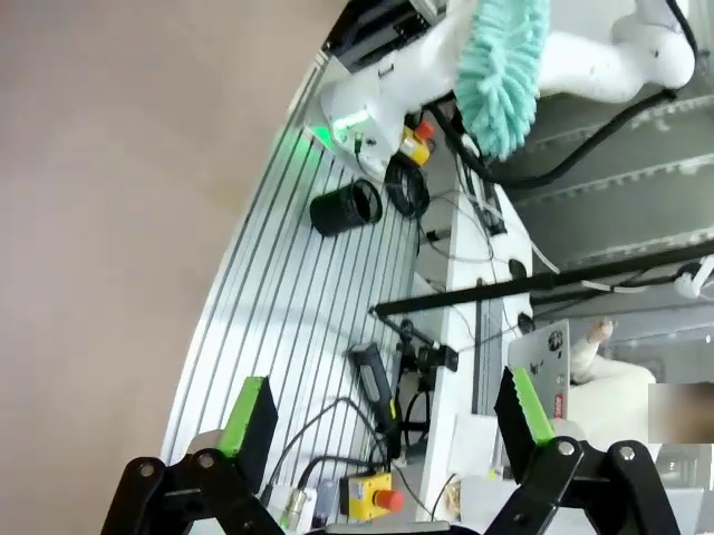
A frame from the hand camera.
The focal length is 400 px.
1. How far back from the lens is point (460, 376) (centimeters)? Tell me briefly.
The distance between the lens and point (460, 376) is 79.9 cm.
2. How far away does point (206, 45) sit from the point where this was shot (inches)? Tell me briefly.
Along the camera's viewing axis, point (206, 45) is 15.7 in out.
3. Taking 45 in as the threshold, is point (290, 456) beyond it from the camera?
no
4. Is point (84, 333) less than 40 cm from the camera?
yes
